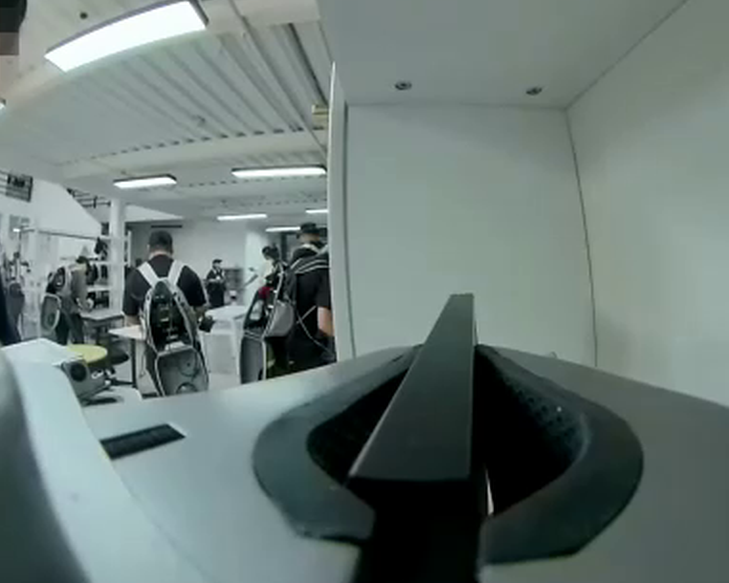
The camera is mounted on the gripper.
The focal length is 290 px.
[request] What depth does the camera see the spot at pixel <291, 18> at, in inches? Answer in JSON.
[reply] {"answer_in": 47.5}
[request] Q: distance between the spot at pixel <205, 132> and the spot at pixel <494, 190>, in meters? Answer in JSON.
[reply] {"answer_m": 3.864}
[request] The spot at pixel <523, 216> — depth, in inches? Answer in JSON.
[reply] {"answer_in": 9.8}
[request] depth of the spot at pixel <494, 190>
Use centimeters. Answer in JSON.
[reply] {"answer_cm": 24.9}
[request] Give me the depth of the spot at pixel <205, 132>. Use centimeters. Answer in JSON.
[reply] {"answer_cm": 307.3}
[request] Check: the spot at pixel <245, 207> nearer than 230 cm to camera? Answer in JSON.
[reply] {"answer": false}
